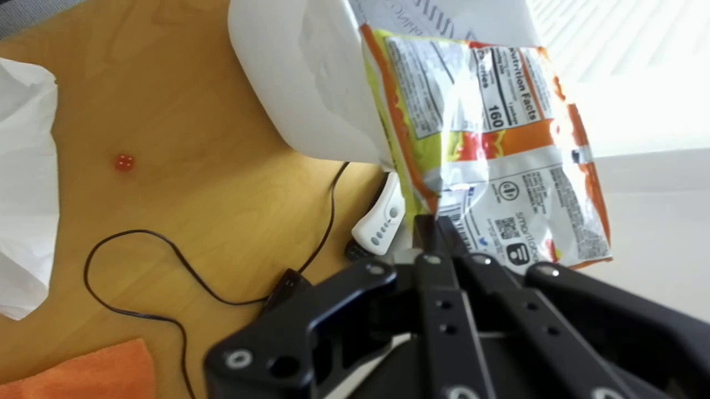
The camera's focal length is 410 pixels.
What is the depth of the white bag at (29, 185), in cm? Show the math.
True size ≈ 24.7 cm
Endpoints: (29, 64), (29, 312)
Apparent size = 312 - 64 = 248 px
Distance from the camera = focal length · true size / apparent size = 410 · 24.7 / 248 = 40.8 cm
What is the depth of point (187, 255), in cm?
50.1
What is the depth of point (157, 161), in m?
0.480
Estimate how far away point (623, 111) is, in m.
0.495
